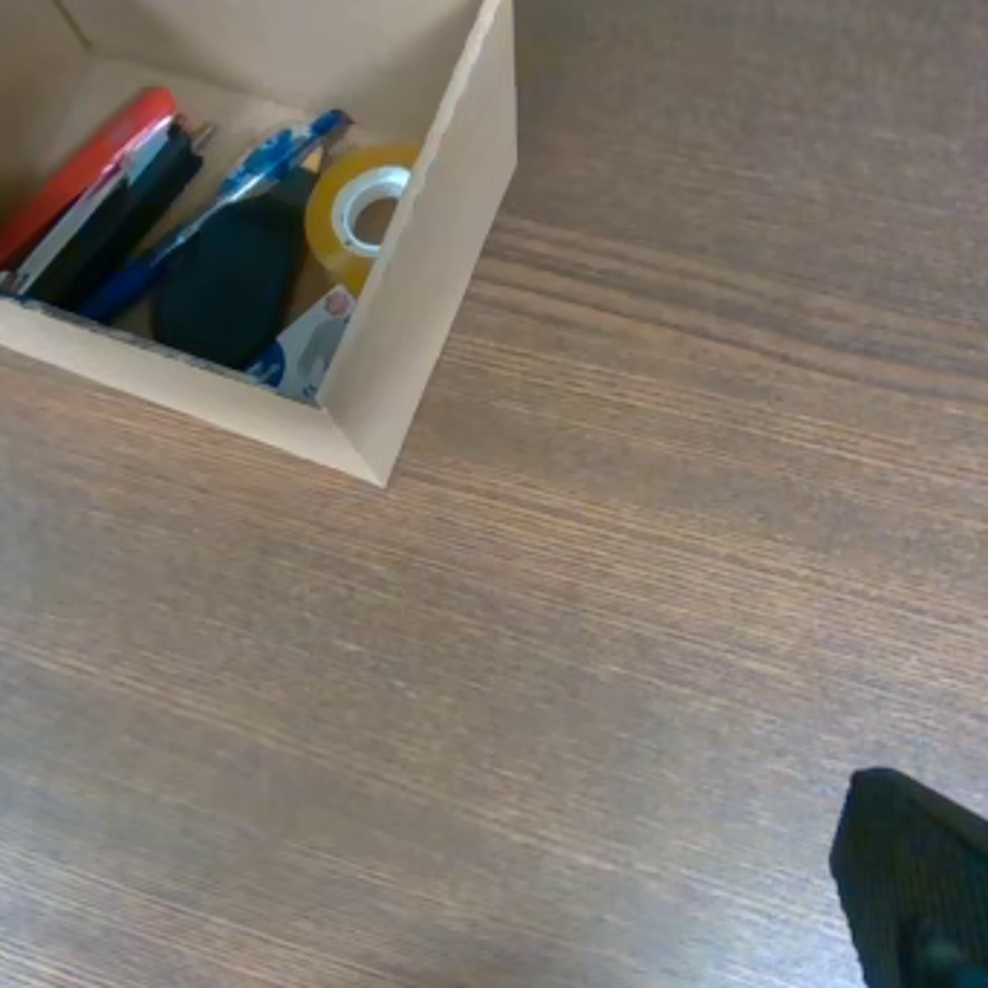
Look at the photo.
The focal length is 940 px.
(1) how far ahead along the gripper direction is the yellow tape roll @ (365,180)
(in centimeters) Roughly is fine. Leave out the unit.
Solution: 28
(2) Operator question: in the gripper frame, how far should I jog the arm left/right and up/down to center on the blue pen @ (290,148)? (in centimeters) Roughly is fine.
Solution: left 4, then up 3
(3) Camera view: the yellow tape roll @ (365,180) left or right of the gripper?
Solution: left
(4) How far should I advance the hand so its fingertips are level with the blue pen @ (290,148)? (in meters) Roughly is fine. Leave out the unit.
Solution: 0.30
